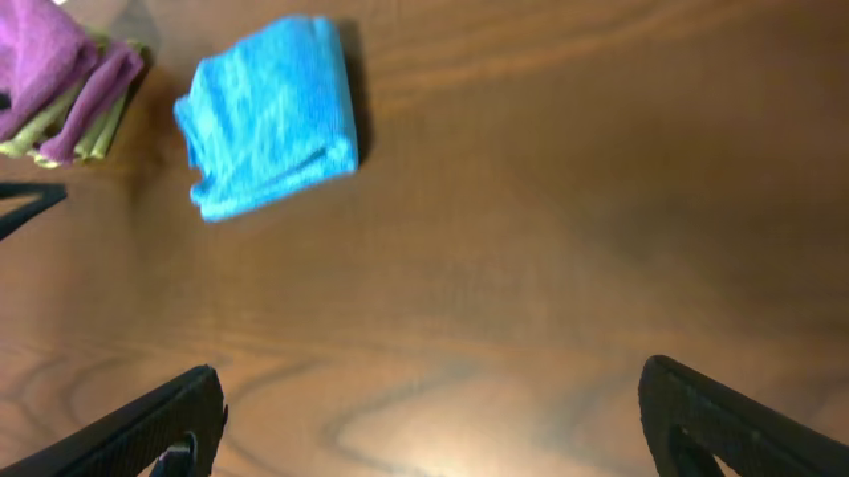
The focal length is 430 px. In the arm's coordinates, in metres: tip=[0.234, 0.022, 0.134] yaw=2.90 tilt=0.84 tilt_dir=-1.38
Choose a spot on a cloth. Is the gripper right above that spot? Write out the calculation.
Cloth: at (263, 113)
Spot straight below the gripper: (544, 384)
Gap right in the picture ≈ -0.178 m
Gap up in the picture ≈ 0.186 m
Picture right, in the arm's axes = (cos(yaw), sin(yaw)) = (cos(2.90), sin(2.90)) = (-0.971, 0.239)
Picture up, in the arm's axes = (-sin(yaw), cos(yaw)) = (-0.239, -0.971)
Move = gap right * picture right + gap up * picture up = -0.178 * (-0.971, 0.239) + 0.186 * (-0.239, -0.971) = (0.128, -0.223) m
New position = tip + move = (0.234, 0.022) + (0.128, -0.223) = (0.362, -0.201) m
Distance to move = sqrt(0.128^2 + (-0.223)^2) = 0.257 m
Lined up (within 0.02 m)? 0.257 >= 0.02, so no
